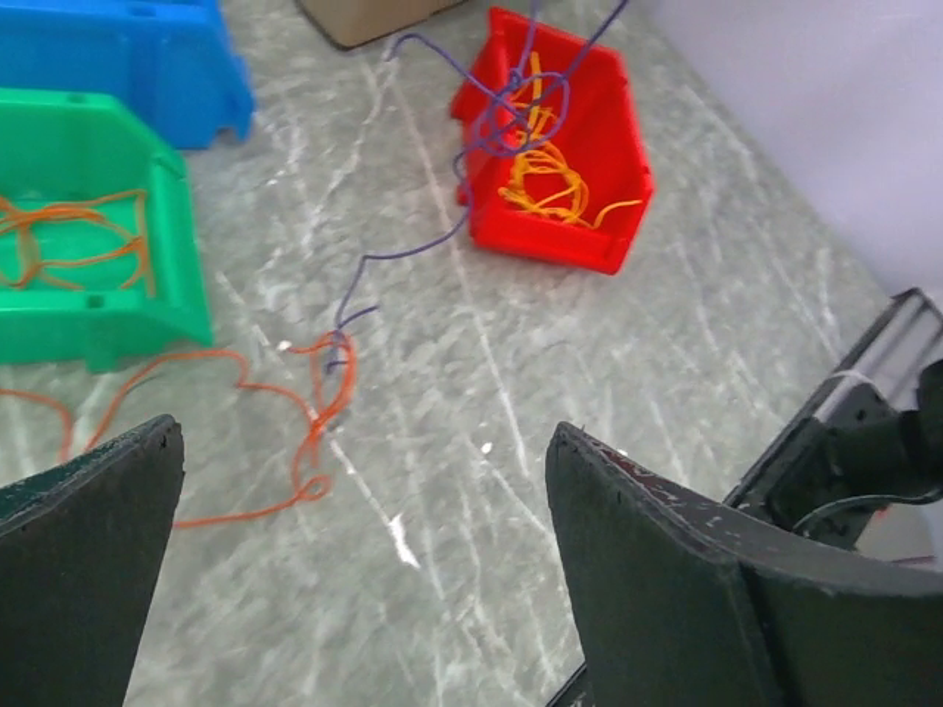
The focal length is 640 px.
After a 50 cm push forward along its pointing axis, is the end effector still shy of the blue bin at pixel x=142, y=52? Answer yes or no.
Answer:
no
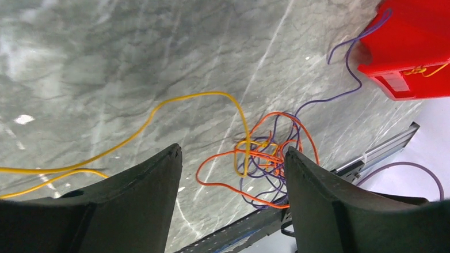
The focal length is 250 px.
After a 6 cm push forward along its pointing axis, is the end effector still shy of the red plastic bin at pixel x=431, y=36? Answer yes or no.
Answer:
yes
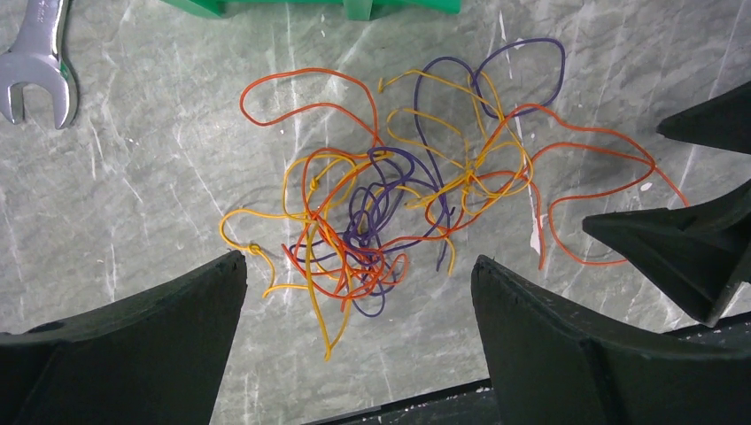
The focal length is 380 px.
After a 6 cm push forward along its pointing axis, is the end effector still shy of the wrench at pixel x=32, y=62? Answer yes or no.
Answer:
yes
